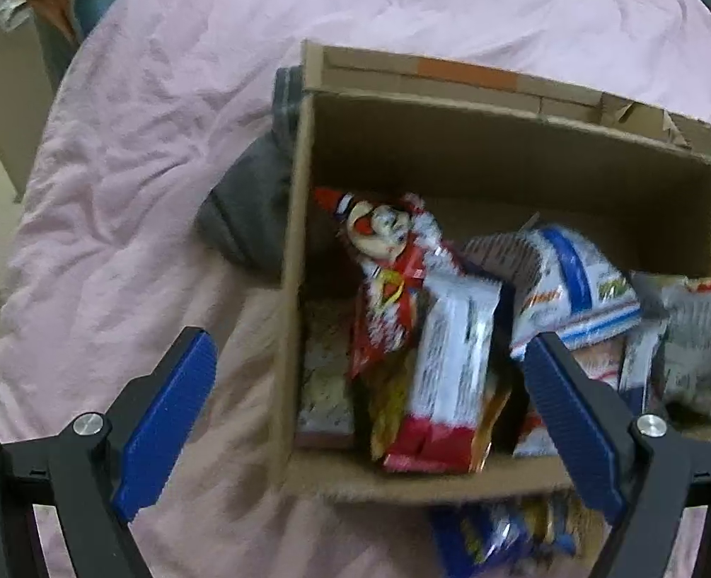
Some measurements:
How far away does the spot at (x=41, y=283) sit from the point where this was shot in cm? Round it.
roughly 26cm
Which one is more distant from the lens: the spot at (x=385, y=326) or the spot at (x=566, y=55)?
the spot at (x=566, y=55)
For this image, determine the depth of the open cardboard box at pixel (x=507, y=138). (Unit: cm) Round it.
roughly 22cm
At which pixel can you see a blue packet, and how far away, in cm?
(x=492, y=533), 19cm
